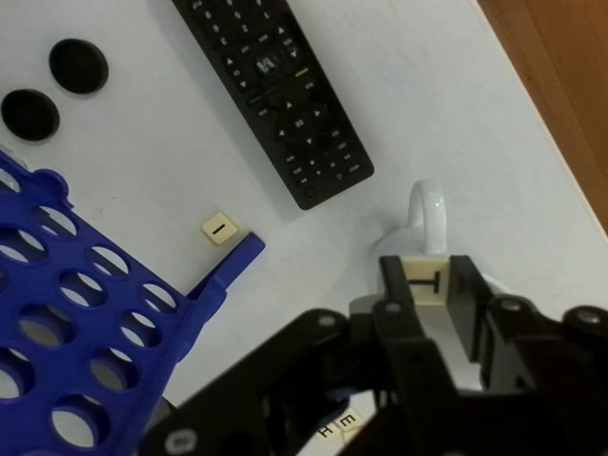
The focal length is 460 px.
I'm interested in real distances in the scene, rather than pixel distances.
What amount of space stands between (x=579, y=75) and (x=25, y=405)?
1000mm

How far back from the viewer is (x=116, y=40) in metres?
0.294

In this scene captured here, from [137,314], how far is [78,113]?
13.6cm

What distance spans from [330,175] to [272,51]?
0.081 metres

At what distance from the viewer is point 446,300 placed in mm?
167

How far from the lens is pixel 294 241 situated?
339 millimetres

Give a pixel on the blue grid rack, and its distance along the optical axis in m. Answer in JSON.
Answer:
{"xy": [50, 316], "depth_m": 0.227}

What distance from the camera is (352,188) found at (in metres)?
0.323

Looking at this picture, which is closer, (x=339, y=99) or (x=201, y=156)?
(x=339, y=99)

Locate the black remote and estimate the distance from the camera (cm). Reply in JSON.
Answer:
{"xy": [291, 107], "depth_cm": 28.2}

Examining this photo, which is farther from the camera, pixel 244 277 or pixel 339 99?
pixel 244 277

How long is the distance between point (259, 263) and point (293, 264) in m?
0.025

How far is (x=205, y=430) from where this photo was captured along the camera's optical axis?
8.6 cm

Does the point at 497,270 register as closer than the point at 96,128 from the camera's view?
No

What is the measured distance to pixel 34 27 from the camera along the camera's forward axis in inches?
11.56

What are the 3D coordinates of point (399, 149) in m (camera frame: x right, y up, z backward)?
(0.065, 0.053, -0.310)

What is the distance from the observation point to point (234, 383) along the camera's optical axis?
0.322ft

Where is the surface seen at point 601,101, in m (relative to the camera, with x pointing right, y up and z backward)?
(0.591, 0.253, -0.878)

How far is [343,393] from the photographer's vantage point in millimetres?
122
